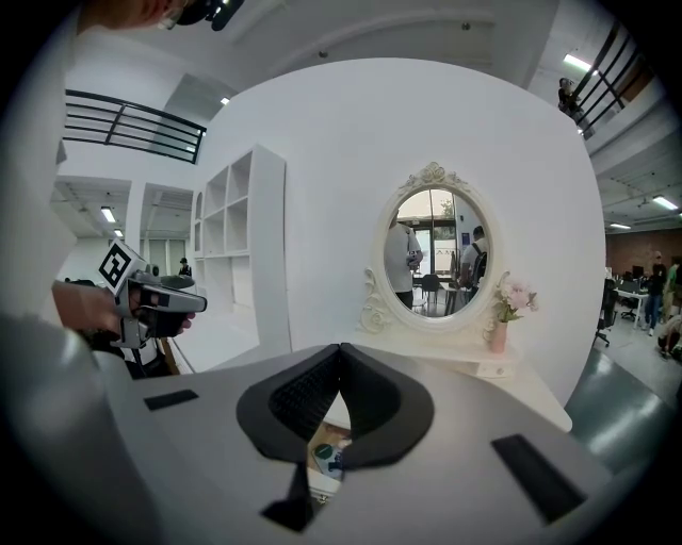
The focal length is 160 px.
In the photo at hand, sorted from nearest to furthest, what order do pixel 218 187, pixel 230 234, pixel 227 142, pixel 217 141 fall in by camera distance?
pixel 230 234
pixel 218 187
pixel 227 142
pixel 217 141

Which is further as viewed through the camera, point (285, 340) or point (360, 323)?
point (285, 340)

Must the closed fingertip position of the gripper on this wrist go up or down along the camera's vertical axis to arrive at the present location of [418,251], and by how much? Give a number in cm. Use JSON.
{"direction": "up", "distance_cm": 12.8}

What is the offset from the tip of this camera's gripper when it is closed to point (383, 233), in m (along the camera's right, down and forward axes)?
(0.186, -0.208, 0.583)

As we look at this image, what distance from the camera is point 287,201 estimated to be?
38.23 inches

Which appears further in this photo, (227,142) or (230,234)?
(227,142)

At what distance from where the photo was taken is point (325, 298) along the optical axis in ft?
2.888

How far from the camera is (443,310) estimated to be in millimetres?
637

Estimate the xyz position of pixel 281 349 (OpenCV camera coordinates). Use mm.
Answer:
(-394, 528, 958)

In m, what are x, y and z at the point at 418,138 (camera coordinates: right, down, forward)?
(0.356, -0.612, 0.597)

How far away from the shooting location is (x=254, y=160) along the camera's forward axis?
29.57 inches

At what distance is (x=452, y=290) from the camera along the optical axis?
0.621m

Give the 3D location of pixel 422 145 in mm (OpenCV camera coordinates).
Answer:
(369, -571, 593)

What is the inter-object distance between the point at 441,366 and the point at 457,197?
72.2cm

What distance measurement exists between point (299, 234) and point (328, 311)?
0.478 metres

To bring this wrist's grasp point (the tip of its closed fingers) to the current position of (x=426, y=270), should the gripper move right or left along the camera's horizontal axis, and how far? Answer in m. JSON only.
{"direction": "right", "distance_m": 0.376}

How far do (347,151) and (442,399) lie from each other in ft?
3.826

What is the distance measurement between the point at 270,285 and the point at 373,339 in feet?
2.079

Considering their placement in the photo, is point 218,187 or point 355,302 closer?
point 355,302

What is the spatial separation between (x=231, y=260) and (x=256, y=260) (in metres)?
0.739

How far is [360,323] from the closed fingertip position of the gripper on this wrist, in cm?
69.9

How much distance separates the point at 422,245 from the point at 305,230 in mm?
632

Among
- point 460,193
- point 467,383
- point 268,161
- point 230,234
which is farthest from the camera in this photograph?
point 230,234

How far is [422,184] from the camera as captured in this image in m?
0.592

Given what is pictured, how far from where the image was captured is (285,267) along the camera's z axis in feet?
3.301

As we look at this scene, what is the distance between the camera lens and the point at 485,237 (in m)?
0.540

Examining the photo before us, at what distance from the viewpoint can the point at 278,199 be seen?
36.97 inches
